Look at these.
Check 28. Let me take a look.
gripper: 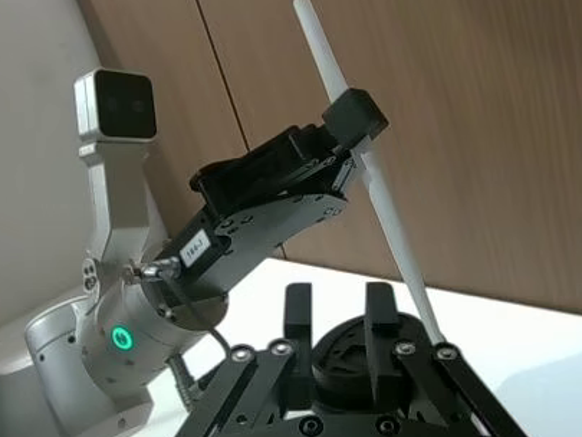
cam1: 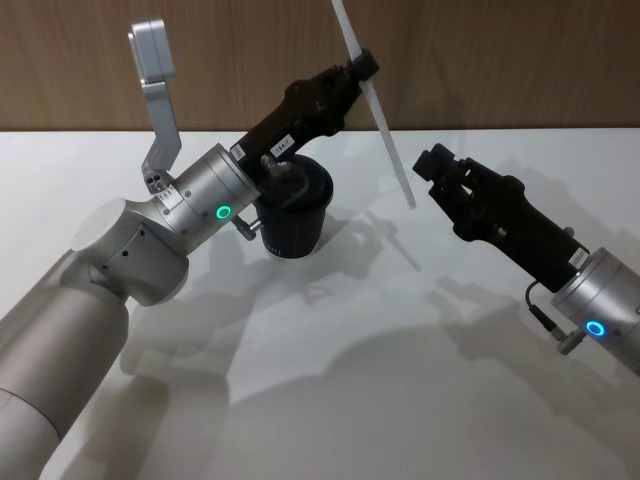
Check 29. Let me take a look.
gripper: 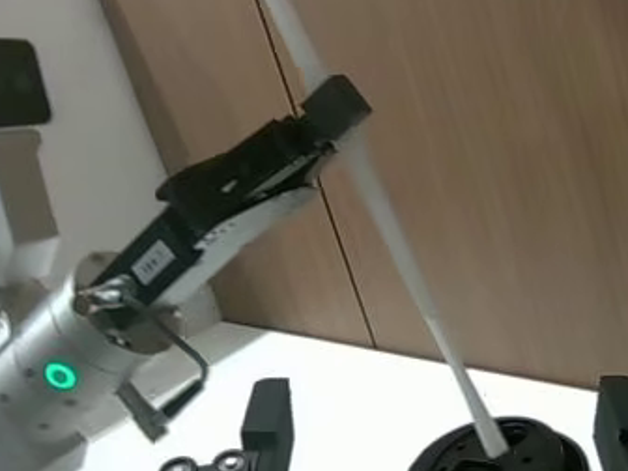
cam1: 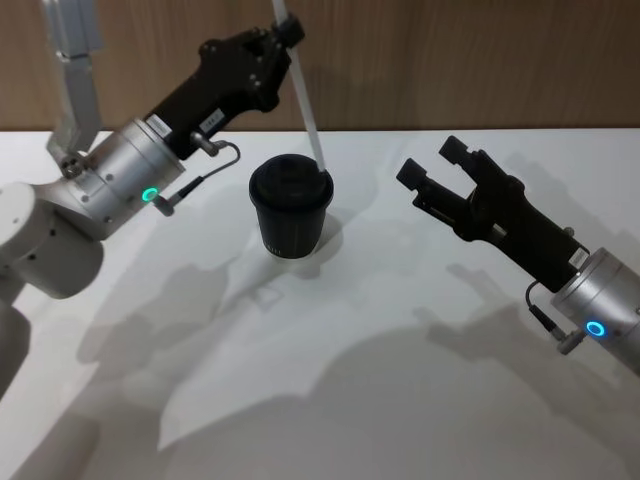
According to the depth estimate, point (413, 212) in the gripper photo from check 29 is 620 millimetres from the camera.
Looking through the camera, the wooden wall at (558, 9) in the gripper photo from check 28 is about 356 millimetres away.
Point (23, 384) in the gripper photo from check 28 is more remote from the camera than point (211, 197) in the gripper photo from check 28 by 96 millimetres.
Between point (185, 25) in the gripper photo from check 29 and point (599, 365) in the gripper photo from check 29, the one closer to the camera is point (599, 365) in the gripper photo from check 29.
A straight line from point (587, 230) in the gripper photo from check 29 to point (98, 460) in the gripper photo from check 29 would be 532 millimetres long.
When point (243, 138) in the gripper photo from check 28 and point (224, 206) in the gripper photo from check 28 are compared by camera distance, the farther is point (243, 138) in the gripper photo from check 28.
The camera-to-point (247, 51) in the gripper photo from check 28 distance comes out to 622 millimetres.
